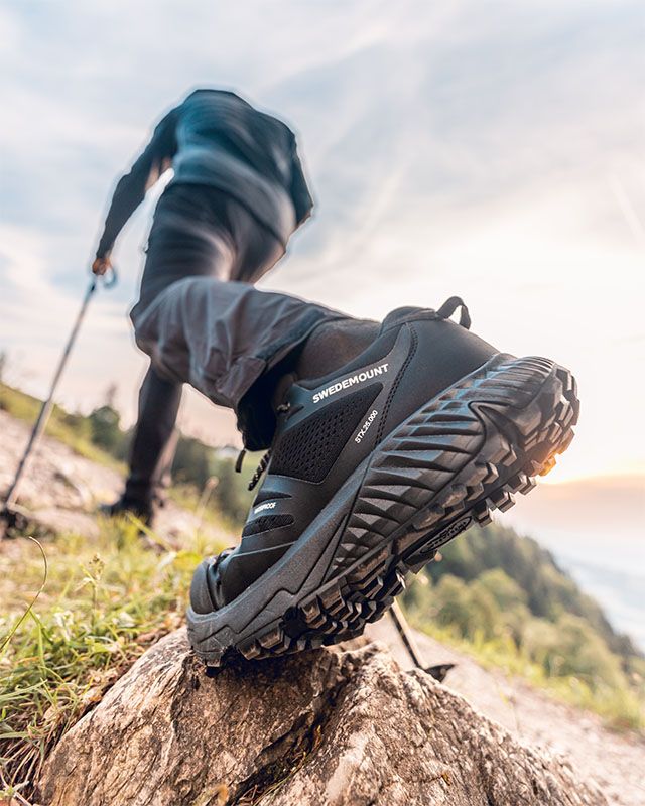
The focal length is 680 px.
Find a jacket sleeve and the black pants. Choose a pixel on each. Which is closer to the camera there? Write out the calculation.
Jacket sleeve: at (138, 180), depth ~ 226.7 cm
Black pants: at (173, 260), depth ~ 180.5 cm
Comparison: 180.5 < 226.7
Answer: black pants
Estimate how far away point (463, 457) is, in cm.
107.9
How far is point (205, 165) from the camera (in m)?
1.905
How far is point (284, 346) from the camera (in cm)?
135.4
